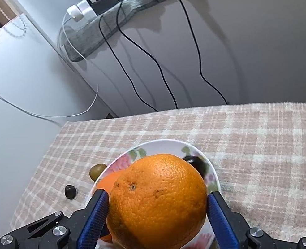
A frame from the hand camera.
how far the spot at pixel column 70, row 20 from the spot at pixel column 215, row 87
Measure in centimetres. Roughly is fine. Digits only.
54

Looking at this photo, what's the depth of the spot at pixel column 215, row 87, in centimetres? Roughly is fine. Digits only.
46

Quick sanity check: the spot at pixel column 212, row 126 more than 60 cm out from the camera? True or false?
false

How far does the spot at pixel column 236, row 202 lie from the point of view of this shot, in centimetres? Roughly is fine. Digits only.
17

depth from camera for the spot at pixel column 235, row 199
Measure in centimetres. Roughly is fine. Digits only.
17

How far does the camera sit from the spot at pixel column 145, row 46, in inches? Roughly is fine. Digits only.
18

